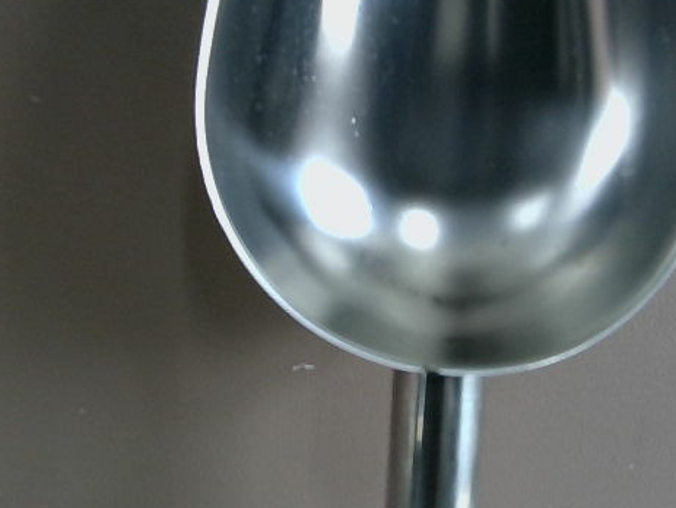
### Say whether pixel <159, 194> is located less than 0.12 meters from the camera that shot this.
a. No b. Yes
a

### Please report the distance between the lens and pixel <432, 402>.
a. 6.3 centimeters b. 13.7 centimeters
b

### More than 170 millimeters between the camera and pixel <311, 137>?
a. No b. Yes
a

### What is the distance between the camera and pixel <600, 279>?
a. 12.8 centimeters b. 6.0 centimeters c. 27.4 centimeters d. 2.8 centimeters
a

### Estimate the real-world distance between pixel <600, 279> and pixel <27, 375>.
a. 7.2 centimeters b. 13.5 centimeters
b

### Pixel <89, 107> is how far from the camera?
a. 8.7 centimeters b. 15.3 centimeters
b

